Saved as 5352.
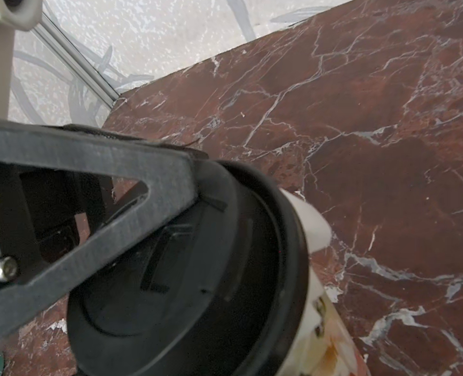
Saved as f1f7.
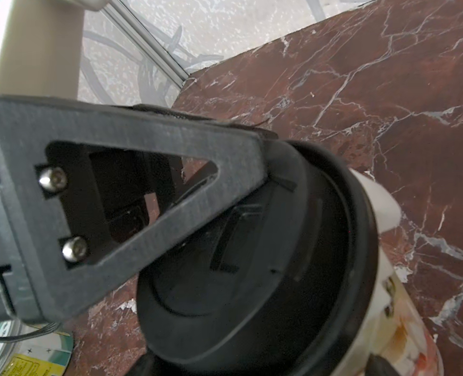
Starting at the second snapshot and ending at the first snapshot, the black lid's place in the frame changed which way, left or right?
Left
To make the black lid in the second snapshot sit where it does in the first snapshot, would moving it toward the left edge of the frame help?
Yes
